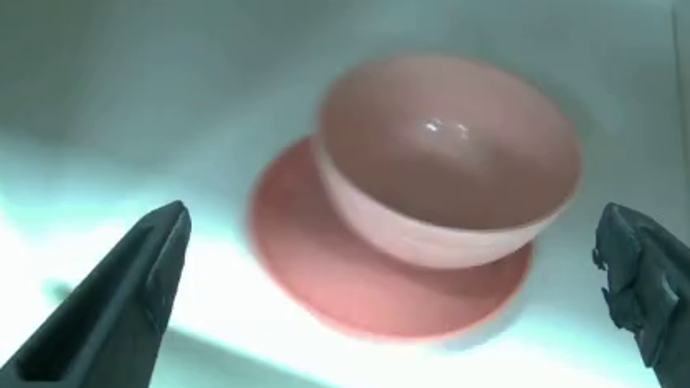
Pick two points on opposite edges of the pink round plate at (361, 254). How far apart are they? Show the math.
Physical size ≈ 14.8 cm
Endpoints: (253, 204), (494, 315)
Size in pixels = √((494 − 253)² + (315 − 204)²) = 265 px
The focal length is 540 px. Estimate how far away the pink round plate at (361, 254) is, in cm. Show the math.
Distance = focal length × physical size ÷ size in pixels = 540 × 14.8 ÷ 265 = 30.2 cm
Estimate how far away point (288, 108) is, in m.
0.371
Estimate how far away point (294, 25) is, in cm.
42.7
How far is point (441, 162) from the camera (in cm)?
32.7
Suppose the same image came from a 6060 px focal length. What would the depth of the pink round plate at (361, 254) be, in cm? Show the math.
Distance = focal length × physical size ÷ size in pixels = 6060 × 14.8 ÷ 265 = 338.4 cm
